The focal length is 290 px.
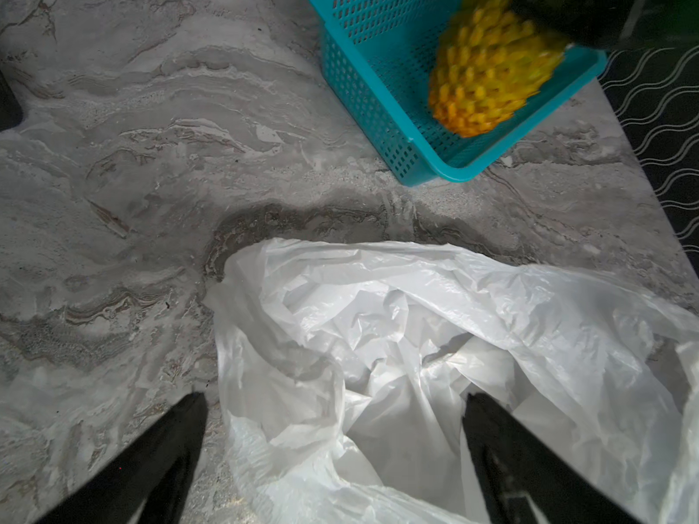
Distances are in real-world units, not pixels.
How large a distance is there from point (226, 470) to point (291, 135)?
0.34 metres

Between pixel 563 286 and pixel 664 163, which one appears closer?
pixel 563 286

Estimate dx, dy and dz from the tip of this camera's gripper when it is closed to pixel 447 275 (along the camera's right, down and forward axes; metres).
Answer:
(0.089, -0.036, 0.164)

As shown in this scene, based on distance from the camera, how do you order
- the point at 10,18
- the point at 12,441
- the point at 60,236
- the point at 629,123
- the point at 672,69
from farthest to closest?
the point at 629,123 → the point at 672,69 → the point at 10,18 → the point at 60,236 → the point at 12,441

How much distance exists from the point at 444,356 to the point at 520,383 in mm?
91

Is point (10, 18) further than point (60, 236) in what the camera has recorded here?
Yes

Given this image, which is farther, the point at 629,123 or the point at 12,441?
the point at 629,123

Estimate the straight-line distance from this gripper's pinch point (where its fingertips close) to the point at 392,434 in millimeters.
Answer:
241

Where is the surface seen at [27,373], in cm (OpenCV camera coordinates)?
(-27.1, 8.8, 24.0)

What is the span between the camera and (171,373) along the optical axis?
10.61 inches

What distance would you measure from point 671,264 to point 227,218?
27.41 inches

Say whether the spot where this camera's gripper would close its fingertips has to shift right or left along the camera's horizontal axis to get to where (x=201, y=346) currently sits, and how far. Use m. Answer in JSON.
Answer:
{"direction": "left", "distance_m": 0.140}

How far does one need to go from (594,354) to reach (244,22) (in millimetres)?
529

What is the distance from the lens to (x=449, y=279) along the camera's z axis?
264 mm

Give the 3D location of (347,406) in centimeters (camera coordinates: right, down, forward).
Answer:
(-0.2, 12.8, 28.6)

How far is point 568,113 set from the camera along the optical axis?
1.715 ft

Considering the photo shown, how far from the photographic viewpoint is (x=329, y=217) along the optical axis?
1.141 feet

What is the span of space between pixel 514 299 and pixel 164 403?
33.2 centimetres

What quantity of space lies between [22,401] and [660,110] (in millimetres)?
955

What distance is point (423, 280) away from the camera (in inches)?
10.23

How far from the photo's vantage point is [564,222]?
45.9 centimetres

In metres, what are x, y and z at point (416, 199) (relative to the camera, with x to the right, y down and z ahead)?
(0.089, -0.079, 0.390)

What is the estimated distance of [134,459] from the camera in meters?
0.07

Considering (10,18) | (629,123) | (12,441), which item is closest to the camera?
(12,441)

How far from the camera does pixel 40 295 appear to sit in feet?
0.83

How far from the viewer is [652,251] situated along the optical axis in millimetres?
501

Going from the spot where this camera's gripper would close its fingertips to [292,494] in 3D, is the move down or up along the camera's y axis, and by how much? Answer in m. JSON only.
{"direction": "down", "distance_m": 0.086}
